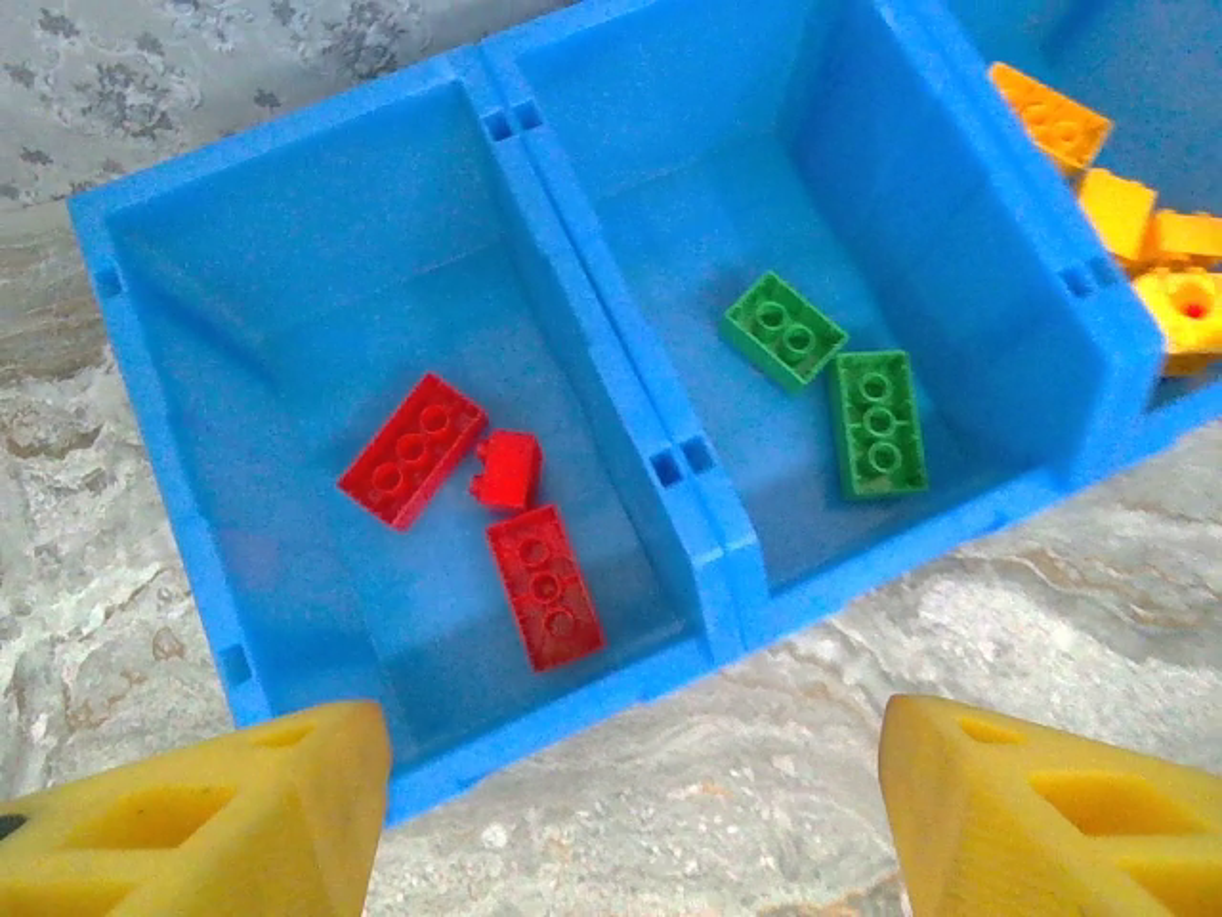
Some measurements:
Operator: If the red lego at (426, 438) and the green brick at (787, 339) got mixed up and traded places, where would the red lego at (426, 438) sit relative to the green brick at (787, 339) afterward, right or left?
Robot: right
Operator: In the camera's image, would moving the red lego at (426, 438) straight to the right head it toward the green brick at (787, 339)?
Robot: yes
